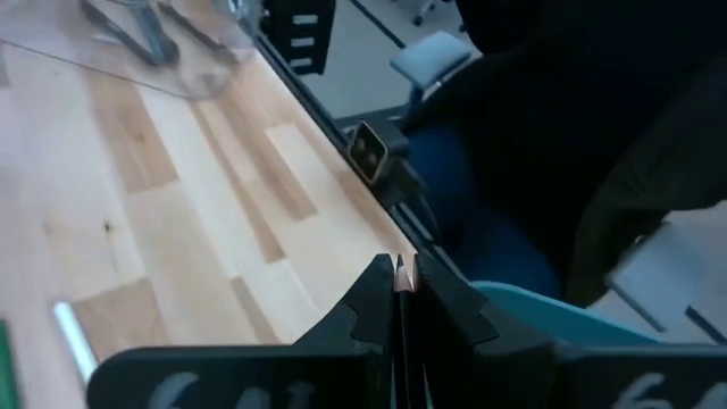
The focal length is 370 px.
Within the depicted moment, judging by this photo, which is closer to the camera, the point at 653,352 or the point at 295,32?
the point at 653,352

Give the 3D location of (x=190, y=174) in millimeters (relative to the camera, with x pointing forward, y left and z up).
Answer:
(297, 144, 27)

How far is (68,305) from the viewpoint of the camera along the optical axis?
0.21 m

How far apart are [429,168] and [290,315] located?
459 mm

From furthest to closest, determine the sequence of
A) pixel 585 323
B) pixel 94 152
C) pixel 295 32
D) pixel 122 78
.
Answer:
pixel 295 32
pixel 122 78
pixel 94 152
pixel 585 323

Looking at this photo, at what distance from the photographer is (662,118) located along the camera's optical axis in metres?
0.47

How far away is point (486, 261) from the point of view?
62.4 cm

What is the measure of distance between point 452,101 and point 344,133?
0.38m

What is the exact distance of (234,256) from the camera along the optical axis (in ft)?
0.86

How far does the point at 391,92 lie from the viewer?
6.368 feet

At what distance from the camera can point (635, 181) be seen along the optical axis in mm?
500

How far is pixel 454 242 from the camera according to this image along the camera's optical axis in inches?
26.94

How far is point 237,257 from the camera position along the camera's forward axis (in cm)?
26.2

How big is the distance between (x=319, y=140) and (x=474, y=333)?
1.051 feet

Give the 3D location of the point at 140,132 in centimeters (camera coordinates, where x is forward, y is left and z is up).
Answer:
(31.1, 19.4, 6.4)

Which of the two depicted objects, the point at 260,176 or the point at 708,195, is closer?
the point at 260,176

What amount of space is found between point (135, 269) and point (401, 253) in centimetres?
19.0
